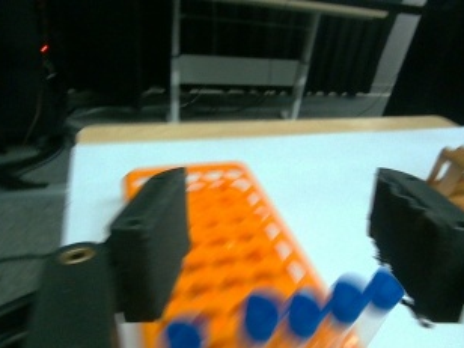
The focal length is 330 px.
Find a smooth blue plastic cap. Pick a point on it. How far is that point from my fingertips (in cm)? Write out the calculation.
Where the fingertips would meet: at (278, 203), depth ≈ 11.4 cm
Smooth blue plastic cap: at (262, 309), depth ≈ 13.3 cm
Forward = object depth − fingertip depth = 13.3 − 11.4 = 1.9 cm
Right of the fingertips ≈ -0.4 cm
Down from the fingertips ≈ 4.5 cm
Distance = √(forward² + right² + down²) = √(1.9² + (-0.4)² + 4.5²) = 4.9 cm
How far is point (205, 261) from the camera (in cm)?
23.9
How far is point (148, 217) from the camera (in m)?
0.073
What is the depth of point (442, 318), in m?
0.073
